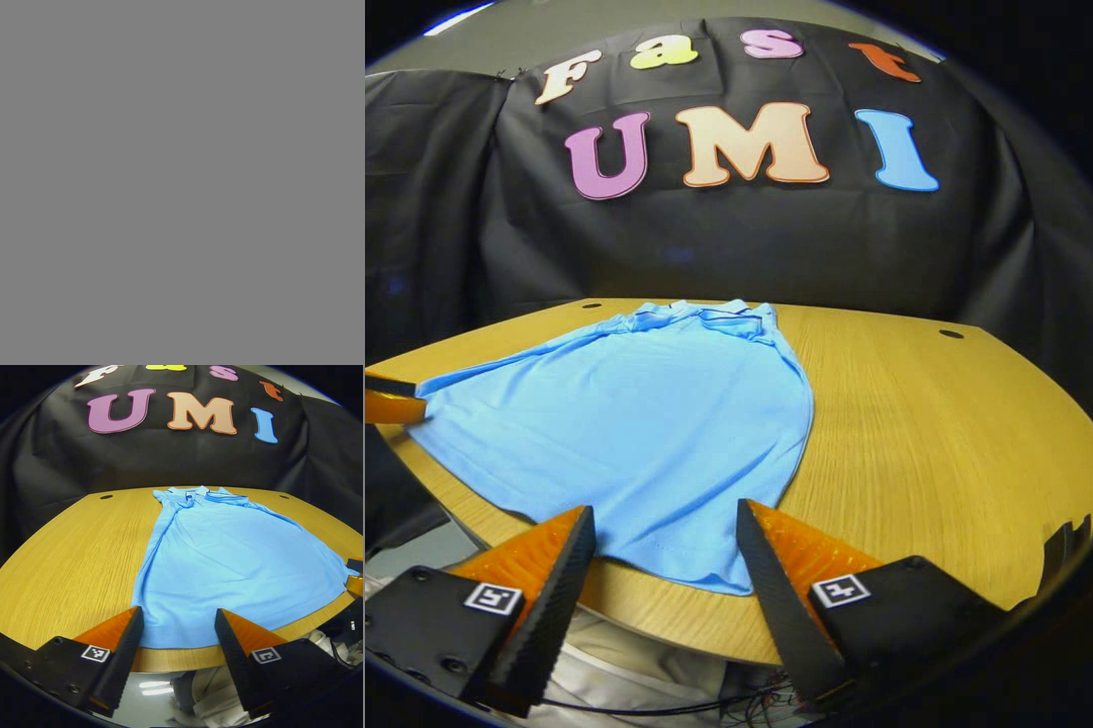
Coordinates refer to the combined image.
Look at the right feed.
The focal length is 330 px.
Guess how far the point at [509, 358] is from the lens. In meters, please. About 0.355 meters.
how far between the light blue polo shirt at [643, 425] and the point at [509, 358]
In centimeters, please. ~25.8 centimeters
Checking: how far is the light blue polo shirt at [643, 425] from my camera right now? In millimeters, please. 238 millimeters from the camera.
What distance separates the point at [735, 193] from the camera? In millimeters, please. 702 millimeters from the camera.
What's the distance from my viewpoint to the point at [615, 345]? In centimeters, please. It's roughly 44.1 centimeters from the lens.
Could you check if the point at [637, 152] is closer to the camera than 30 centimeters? no
